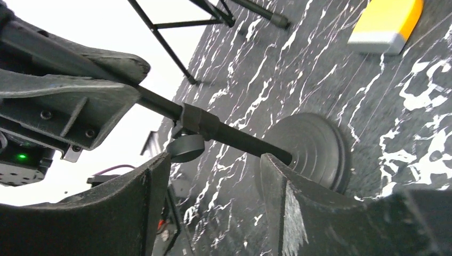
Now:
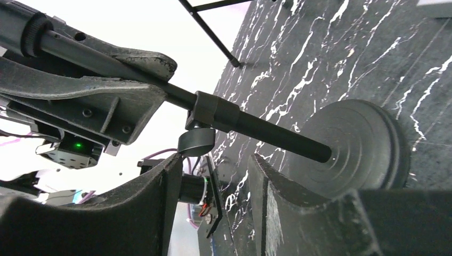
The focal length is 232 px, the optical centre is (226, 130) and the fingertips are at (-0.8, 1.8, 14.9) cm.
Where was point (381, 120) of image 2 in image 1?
[329, 128]
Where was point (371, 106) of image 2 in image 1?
[321, 118]
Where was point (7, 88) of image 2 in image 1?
out of view
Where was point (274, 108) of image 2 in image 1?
[233, 122]
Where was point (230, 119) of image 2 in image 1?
[212, 128]
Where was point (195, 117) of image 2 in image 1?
[184, 125]
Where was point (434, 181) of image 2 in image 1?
[368, 173]
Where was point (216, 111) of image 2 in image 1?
[201, 121]
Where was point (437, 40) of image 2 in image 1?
[362, 69]
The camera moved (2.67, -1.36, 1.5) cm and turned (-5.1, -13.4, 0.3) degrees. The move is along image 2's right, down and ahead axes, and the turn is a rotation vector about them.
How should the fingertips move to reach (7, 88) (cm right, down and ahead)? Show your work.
Match in image 1: out of view, so can't triangulate
Estimated depth ≈ 14.4 cm
Right of the camera ≈ -13.8 cm
Down from the camera ≈ -2.6 cm
From the fingertips = (right, down, depth) - fingertips = (-13.8, -2.6, 14.4) - (-0.8, 1.8, 14.9) = (-13.0, -4.4, -0.5) cm
Would the fingertips close on that exact spot? no
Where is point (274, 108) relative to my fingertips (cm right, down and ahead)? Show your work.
Match in image 1: (233, 122)
Lens distortion: small
Corrected for the turn = (233, 122) rotated by (5.1, 13.4, -0.3) degrees = (289, 100)
Shift in x = 289 - 274 = 15 px
Pixels from centre = 289 - 226 = 63 px
Depth = (focal length × move right - pixels from centre × move ahead) / shift = (232 × 2.67 - 63 × 1.5) / 15 = (619.44 - 94.5) / 15 = 524.94 / 15 = 35.0 cm
Right of the camera = (x - centre x) × depth / focal length = (274 - 226) × 35.0 / 232 = 7.2 cm
Down from the camera = (y - centre y) × depth / focal length = (108 - 130) × 35.0 / 232 = -3.3 cm
From the fingertips = (right, down, depth) - fingertips = (7.2, -3.3, 35.0) - (-0.8, 1.8, 14.9) = (8.0, -5.1, 20.1) cm
Would the fingertips close on that exact spot? no
